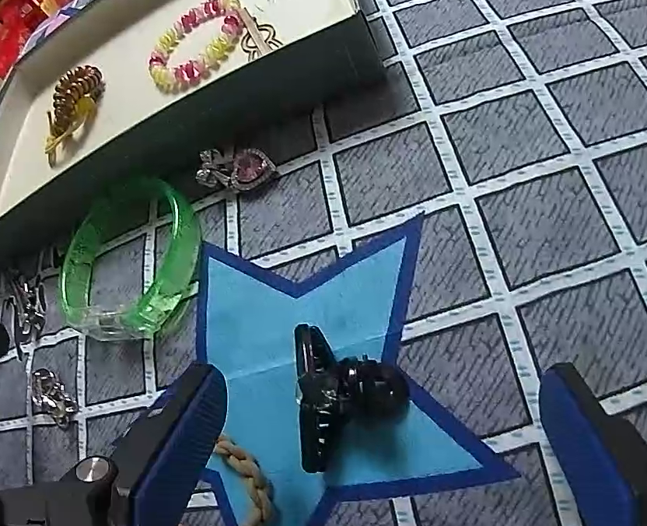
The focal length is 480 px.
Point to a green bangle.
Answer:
[131, 261]

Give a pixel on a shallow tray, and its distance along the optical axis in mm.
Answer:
(176,152), 199 mm

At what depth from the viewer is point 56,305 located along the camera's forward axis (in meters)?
0.212

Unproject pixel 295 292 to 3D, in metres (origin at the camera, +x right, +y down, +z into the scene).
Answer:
(-0.010, 0.010, 0.161)

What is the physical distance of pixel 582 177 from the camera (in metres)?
0.136

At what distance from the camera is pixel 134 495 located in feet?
0.234

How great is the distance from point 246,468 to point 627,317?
0.395 feet

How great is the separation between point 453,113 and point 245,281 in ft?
0.321

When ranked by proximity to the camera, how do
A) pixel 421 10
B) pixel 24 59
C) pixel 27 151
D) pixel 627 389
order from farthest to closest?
pixel 24 59 > pixel 27 151 > pixel 421 10 > pixel 627 389

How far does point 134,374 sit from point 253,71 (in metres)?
0.126

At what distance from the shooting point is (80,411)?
17.9 cm

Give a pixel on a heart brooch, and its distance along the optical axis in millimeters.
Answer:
(236,169), 187 millimeters

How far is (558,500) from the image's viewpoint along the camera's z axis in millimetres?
102

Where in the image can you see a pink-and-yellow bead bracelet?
(197,44)

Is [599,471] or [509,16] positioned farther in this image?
[509,16]

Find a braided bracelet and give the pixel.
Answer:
[231,510]

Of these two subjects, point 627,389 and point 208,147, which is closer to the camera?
point 627,389

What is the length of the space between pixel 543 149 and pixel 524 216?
0.027 meters

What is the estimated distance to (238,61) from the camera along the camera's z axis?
0.751 feet

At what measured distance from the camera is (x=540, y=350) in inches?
4.76

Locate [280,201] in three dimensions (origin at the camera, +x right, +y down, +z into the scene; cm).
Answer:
(-1.7, -2.3, 18.1)

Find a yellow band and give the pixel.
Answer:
[77,99]

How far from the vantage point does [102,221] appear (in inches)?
8.35
